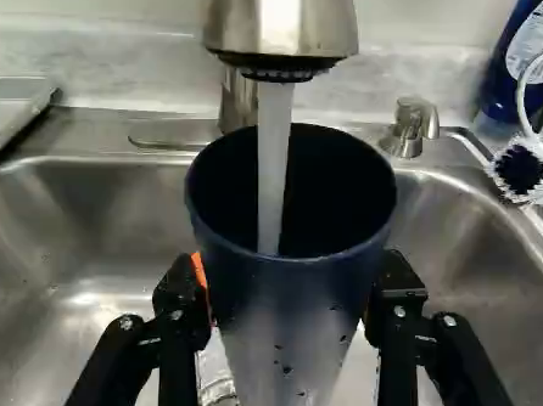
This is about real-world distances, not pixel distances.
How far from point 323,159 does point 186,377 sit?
98mm

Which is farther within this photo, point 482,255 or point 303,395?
point 482,255

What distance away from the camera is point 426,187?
32.4cm

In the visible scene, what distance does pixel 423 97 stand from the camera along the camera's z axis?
0.387m

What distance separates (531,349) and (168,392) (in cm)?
30.5

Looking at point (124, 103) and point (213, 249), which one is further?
point (124, 103)

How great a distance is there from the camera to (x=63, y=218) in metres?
0.339

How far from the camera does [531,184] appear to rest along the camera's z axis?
0.852ft

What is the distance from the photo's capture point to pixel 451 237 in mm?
328

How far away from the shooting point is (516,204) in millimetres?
282

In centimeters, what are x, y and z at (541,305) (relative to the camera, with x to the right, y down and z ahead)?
(22.9, 8.8, 23.8)

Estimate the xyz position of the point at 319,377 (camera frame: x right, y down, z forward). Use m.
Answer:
(0.020, 0.071, 0.121)

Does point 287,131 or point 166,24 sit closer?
point 287,131

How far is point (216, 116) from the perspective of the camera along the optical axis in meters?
0.377

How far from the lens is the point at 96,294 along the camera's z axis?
397 mm

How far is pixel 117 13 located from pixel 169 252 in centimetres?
29.9

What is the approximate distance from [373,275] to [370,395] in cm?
33.0
